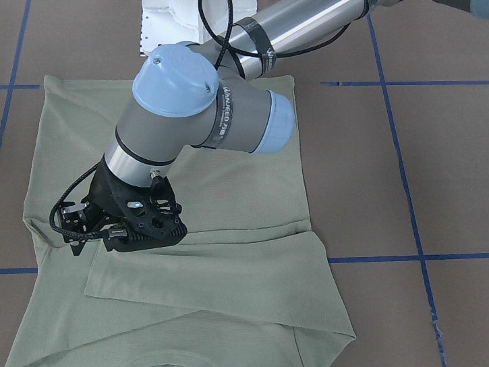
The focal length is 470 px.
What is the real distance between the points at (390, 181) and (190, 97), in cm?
59.5
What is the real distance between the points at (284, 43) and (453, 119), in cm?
54.5
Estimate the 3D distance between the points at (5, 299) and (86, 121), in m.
0.377
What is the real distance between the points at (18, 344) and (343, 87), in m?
0.801
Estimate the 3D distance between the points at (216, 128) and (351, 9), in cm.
30.4
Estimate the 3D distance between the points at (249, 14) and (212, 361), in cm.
76.2
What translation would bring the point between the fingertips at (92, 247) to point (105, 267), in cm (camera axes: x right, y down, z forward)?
-2.0, 4.9, 14.3
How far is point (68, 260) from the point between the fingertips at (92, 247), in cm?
17.2
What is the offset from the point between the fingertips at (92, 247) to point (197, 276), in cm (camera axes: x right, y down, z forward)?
13.9, 6.6, 14.9
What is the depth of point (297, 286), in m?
0.810
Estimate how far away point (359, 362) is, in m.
0.778
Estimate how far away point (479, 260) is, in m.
0.858
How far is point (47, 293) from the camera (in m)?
0.787
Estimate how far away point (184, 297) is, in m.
0.792
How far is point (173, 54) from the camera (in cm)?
45.2
